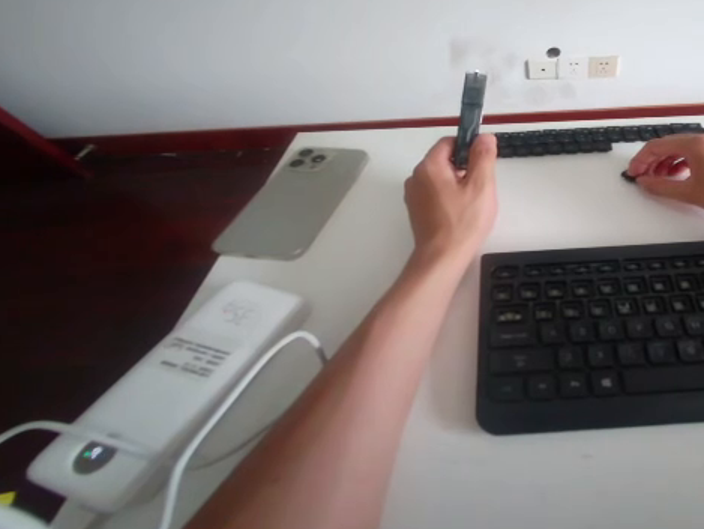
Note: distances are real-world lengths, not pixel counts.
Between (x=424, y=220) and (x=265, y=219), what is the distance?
174 mm

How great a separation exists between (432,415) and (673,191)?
0.267m

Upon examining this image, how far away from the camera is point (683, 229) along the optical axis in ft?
1.051

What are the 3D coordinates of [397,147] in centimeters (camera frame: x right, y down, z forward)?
(3.6, -15.4, 49.6)

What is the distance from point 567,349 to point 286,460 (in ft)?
0.525

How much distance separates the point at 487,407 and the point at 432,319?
0.075m

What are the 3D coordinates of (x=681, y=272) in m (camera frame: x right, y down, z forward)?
(0.229, 0.022, 0.303)

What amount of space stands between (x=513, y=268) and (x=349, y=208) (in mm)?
177

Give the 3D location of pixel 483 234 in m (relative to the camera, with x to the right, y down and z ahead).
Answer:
(0.091, -0.023, 0.352)

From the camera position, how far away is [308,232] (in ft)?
1.511

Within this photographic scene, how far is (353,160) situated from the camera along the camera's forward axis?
0.498 m

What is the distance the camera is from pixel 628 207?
1.151ft

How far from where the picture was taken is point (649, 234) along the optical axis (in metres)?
0.329

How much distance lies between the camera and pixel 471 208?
13.41 inches

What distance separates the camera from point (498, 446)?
0.312 metres

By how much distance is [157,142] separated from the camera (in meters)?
1.916

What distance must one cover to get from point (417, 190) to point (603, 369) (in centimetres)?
20.8

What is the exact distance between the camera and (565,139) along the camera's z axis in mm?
421
